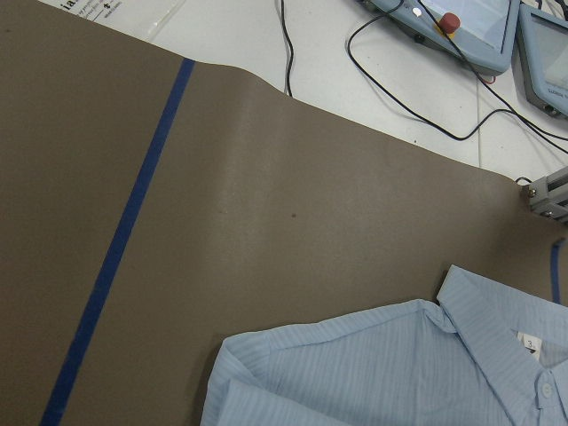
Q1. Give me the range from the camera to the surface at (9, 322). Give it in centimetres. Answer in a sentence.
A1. The surface at (9, 322) has a depth from the camera of 24.6 cm.

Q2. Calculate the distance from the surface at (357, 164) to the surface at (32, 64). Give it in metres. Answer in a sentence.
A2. From the surface at (357, 164) to the surface at (32, 64) it is 0.274 m.

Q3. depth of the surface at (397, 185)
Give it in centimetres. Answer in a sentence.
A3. Measured from the camera, the surface at (397, 185) is 38.4 cm away.

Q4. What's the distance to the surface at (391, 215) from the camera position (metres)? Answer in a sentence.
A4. From where the picture was taken, the surface at (391, 215) is about 0.370 m away.

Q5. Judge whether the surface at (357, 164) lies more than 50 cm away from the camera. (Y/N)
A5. N

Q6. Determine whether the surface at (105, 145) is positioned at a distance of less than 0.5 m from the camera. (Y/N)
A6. Y

